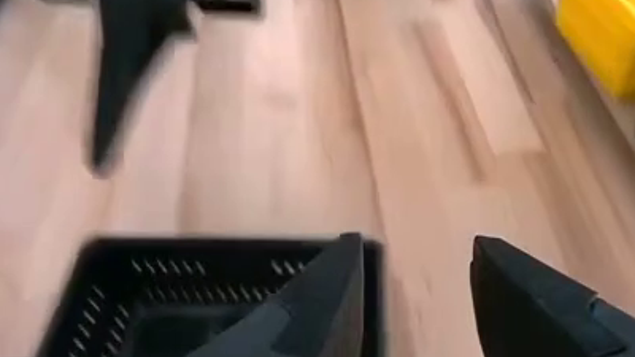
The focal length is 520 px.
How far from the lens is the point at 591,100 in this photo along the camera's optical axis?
40.6 cm

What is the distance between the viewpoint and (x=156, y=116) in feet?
1.398

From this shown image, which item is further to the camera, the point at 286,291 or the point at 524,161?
the point at 524,161

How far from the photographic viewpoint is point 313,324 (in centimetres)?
6.7

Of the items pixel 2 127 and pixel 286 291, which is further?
pixel 2 127

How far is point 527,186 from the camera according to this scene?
35.7 centimetres

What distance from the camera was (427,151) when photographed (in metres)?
0.384

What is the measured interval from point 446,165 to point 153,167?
0.216 metres

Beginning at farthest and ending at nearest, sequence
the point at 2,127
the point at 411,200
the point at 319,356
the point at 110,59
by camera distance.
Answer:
the point at 2,127
the point at 411,200
the point at 110,59
the point at 319,356

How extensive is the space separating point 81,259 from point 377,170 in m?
0.196

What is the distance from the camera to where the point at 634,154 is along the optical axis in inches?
14.48

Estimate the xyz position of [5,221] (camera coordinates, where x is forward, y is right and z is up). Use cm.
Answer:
(37.2, -20.9, -2.9)

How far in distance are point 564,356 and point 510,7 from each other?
1.634 ft

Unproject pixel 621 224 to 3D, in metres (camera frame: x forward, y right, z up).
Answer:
(0.332, 0.210, -0.032)

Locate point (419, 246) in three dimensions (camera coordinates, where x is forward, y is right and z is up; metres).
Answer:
(0.333, 0.068, -0.045)

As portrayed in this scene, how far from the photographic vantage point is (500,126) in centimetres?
39.5

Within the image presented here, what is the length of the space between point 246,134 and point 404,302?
0.182 m

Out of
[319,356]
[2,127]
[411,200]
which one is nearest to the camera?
[319,356]

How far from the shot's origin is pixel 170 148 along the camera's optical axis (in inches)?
15.86

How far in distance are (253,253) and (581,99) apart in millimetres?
306

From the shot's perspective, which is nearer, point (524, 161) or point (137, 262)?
point (137, 262)

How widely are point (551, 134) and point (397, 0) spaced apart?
0.707 ft

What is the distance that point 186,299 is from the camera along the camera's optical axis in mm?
310
